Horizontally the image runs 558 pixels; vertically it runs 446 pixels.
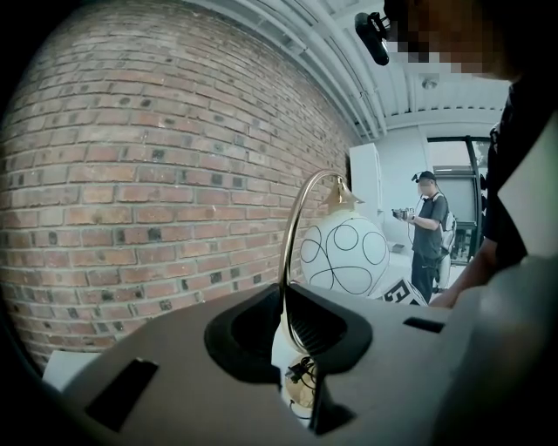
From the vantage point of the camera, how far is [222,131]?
1.357ft

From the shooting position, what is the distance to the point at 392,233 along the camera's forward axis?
164.3cm

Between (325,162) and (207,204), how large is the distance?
2.922 ft

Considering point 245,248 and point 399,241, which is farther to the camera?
point 399,241

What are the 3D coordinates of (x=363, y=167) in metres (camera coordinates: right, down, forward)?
(0.810, -0.527, 1.120)

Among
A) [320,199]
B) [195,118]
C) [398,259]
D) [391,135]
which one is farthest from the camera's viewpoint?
[391,135]

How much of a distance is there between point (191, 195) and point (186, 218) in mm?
74

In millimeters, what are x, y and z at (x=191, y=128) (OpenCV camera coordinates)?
(-300, -312, 337)

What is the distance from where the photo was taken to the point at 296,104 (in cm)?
69.1

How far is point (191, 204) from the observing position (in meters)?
0.37

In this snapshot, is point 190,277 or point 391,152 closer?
point 190,277

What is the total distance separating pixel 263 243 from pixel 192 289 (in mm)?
336

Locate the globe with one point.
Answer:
(344, 253)

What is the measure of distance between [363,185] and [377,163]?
0.32 meters

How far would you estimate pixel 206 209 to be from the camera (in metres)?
0.41

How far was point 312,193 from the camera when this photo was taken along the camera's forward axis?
0.82 m

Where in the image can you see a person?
(426, 231)

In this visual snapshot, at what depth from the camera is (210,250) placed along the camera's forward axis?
1.375 ft

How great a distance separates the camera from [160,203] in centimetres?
30.7
